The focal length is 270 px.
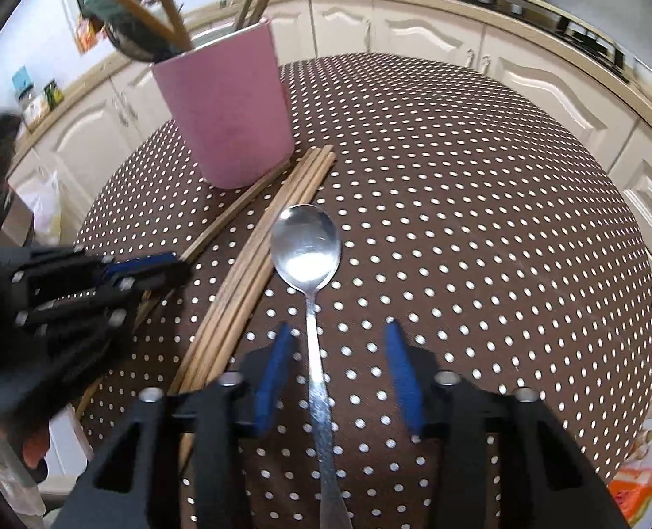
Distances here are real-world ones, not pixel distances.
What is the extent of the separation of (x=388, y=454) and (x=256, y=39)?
0.704ft

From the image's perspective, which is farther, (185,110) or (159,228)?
(159,228)

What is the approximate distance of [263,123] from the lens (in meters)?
0.153

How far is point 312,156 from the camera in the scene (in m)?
0.187

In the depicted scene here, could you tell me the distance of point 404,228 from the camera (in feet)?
0.507

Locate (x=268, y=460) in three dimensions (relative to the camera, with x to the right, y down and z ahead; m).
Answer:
(-0.028, 0.092, 0.103)

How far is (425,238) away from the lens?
0.491ft

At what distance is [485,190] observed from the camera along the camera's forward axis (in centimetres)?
16.3

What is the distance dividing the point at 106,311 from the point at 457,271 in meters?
0.163

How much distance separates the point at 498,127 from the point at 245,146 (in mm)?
227

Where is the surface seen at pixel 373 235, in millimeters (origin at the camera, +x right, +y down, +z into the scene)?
(27, -17, 154)

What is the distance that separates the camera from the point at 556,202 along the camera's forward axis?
15.1 cm

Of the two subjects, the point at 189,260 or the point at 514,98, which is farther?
the point at 514,98

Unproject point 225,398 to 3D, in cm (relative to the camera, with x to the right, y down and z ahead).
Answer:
(-3.0, 4.0, 7.1)

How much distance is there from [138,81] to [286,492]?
1.133m

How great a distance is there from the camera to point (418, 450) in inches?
3.84

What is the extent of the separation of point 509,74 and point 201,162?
0.651m

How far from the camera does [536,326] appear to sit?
11.4 cm

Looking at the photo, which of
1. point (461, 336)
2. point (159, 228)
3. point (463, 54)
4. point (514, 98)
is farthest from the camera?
point (463, 54)

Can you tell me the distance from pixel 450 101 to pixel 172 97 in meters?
0.253

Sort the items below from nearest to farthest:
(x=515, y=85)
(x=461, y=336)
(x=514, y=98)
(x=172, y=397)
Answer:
1. (x=172, y=397)
2. (x=461, y=336)
3. (x=514, y=98)
4. (x=515, y=85)

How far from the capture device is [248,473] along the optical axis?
10.0 cm

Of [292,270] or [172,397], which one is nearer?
[172,397]
